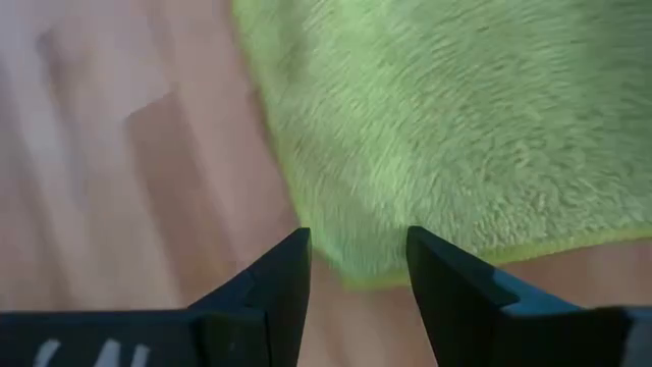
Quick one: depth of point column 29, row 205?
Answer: roughly 20.1 cm
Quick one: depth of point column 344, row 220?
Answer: roughly 12.1 cm
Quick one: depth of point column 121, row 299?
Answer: roughly 17.5 cm
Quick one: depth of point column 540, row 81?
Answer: roughly 9.3 cm
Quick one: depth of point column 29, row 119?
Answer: roughly 19.2 cm
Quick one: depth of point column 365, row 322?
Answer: roughly 12.1 cm
